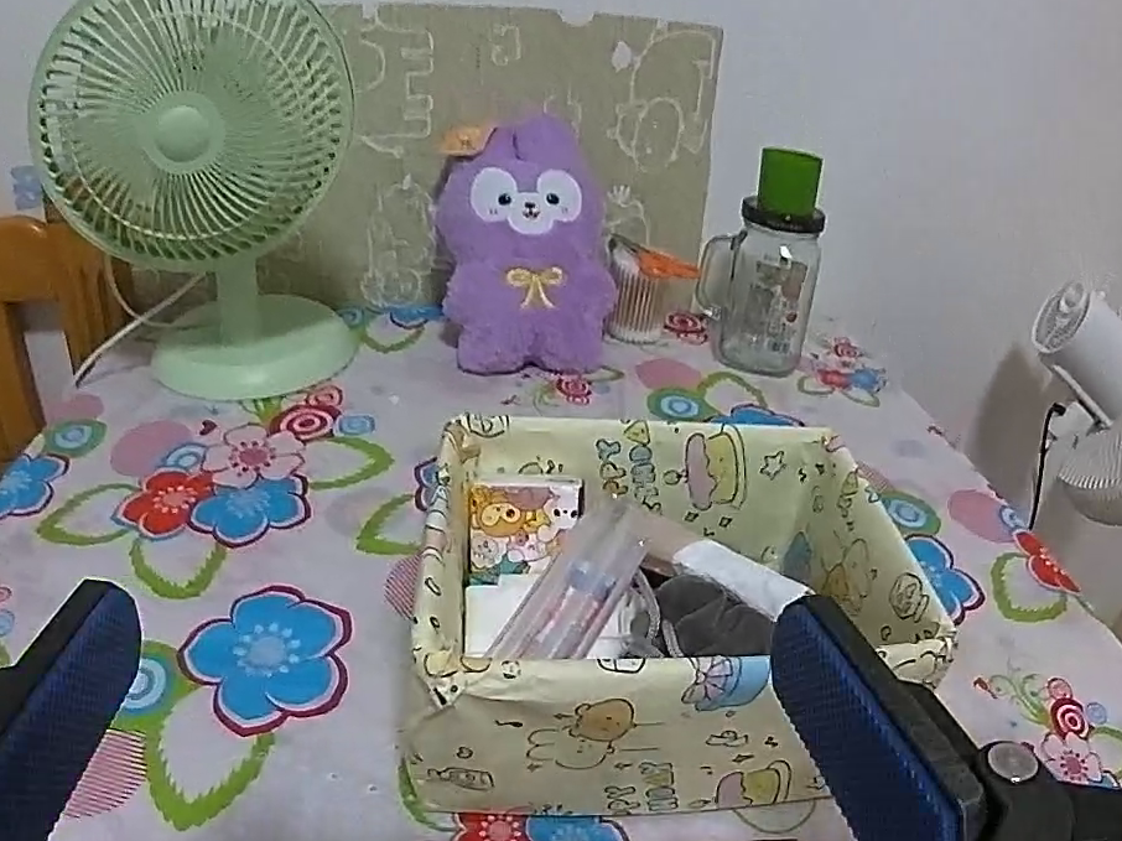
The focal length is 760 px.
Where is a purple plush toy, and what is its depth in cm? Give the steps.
Pixel: (529, 253)
Opposite edges: (451, 257), (603, 238)
Span in the image = √((603 − 451)² + (257 − 238)²) = 153 px
Physical span ≈ 12.6 cm
Distance = focal length × physical span ÷ span in the image = 760 × 12.6 ÷ 153 = 62.6 cm
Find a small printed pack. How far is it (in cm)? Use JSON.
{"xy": [525, 527], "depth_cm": 33.4}
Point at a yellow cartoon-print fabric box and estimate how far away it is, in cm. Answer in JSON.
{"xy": [704, 730], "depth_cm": 22.7}
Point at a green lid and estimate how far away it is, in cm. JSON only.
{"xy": [789, 182], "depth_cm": 55.2}
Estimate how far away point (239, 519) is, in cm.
43.7
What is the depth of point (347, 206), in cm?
69.2
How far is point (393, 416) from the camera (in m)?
0.55
